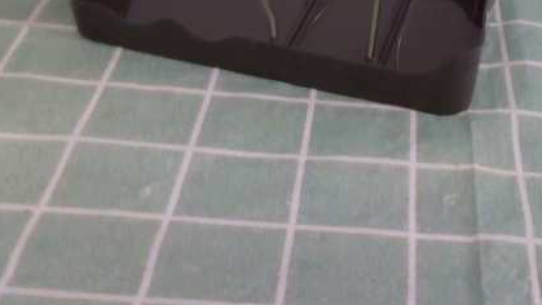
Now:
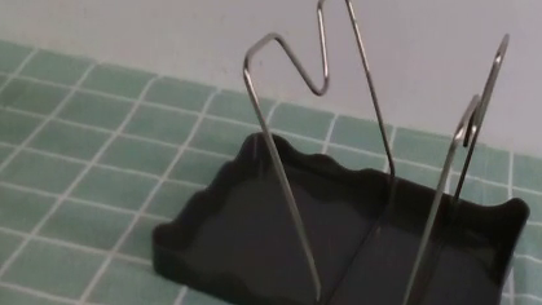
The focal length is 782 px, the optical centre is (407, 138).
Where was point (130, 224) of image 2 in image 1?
out of view
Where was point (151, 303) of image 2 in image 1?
[82, 66]
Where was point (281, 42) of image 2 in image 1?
out of view
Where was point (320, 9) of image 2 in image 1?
out of view
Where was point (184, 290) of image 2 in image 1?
[119, 51]
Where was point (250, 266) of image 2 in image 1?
[194, 23]
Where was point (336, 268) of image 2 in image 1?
[296, 16]
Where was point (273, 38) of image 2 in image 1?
out of view
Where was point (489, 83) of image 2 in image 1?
out of view
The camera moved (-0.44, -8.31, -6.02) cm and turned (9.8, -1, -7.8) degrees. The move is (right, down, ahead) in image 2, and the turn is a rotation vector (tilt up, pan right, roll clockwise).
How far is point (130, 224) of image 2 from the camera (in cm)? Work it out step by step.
Match in image 1: out of view, so can't triangulate
Depth ≈ 49.8 cm
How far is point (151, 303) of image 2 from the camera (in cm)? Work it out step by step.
Match in image 1: (82, 66)
Lens distortion: small
Without the rotation = (82, 66) rotated by (-9.8, 1, 7.8) degrees = (103, 158)
Shift in y = 158 − 303 = -145 px
Pixels from centre = 158 − 138 = 20 px
Depth = (focal length × move down − pixels from centre × move ahead) ÷ shift = (782 × (-8.31) − 20 × (-6.02)) ÷ (-145) = (-6498.42 − (-120.4)) ÷ (-145) = -6378.02 ÷ (-145) = 44.0 cm
